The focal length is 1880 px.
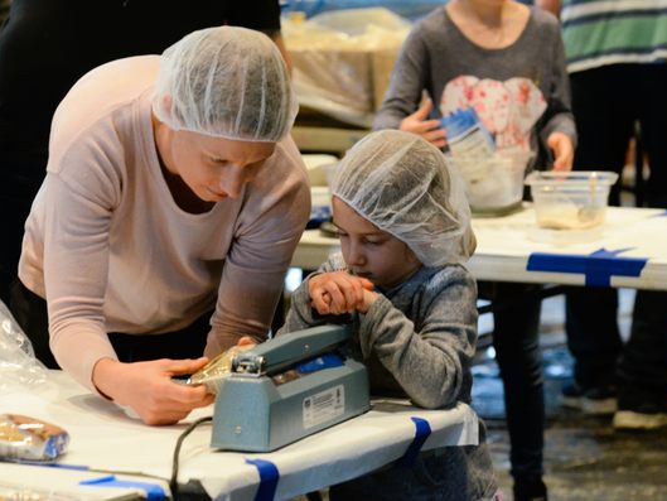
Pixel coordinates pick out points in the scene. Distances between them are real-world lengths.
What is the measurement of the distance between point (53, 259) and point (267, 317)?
0.45m

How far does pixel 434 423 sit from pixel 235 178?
0.46m

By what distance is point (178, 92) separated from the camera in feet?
8.96

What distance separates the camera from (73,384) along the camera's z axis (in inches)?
119

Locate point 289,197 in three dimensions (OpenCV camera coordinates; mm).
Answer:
(-71, -86, 3041)

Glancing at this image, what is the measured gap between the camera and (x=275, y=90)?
9.05 ft

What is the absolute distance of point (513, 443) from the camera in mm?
4614

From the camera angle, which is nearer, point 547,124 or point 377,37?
point 547,124

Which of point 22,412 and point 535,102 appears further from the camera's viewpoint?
point 535,102

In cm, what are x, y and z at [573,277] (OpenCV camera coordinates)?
(48, 5, 380)

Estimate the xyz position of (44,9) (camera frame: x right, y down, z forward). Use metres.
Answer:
(-0.56, -0.46, 3.61)

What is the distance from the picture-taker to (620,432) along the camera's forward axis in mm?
5890

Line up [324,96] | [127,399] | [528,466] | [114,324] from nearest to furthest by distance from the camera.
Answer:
[127,399] → [114,324] → [528,466] → [324,96]

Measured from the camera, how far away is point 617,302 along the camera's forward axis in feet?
20.9

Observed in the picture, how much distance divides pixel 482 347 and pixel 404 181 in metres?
3.52

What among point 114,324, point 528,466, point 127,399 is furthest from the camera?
point 528,466

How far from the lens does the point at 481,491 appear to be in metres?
2.94

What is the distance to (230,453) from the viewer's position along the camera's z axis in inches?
97.5

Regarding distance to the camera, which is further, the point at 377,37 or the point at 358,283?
the point at 377,37

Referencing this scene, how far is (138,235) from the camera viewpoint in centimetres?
300

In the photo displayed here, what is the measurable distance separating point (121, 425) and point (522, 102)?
2.19 metres

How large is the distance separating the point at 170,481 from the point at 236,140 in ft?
2.04

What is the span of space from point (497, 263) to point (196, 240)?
1021 millimetres
